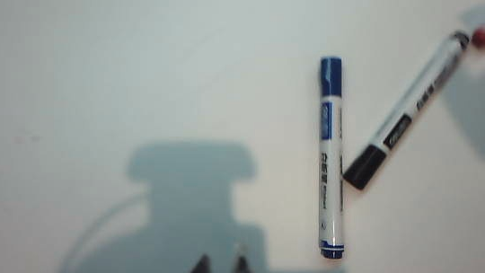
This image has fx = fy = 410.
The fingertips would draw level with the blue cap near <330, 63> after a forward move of 21.9 cm.
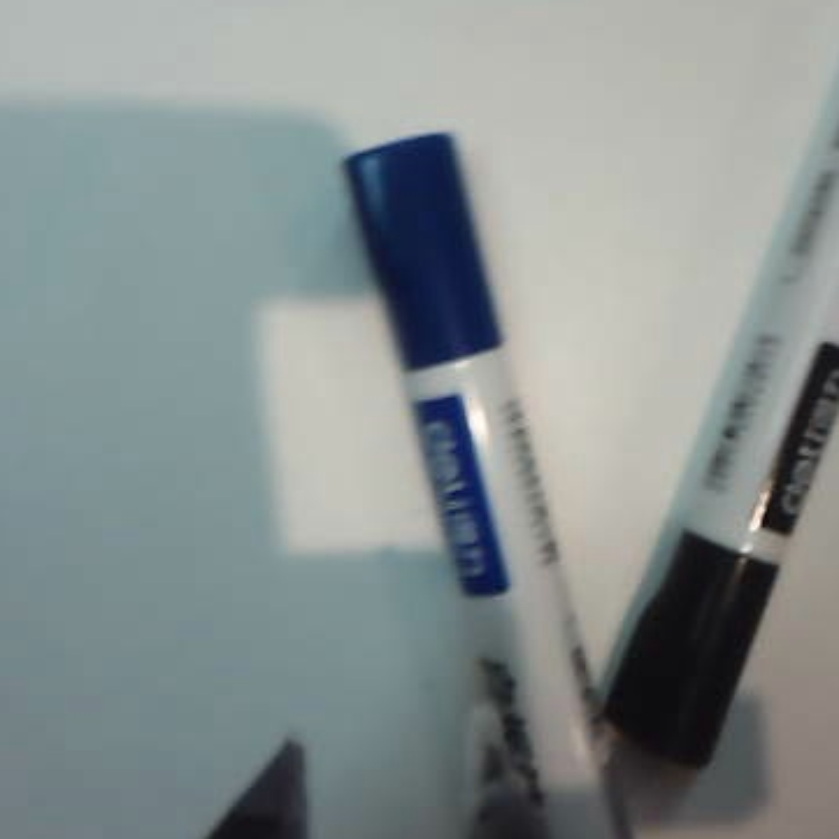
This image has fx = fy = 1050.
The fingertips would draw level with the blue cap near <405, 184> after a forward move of 7.5 cm.
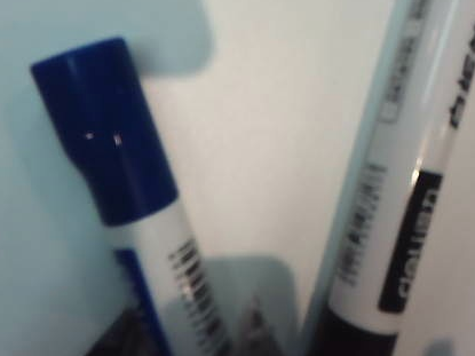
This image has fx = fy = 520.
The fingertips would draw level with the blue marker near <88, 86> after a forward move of 1.6 cm.
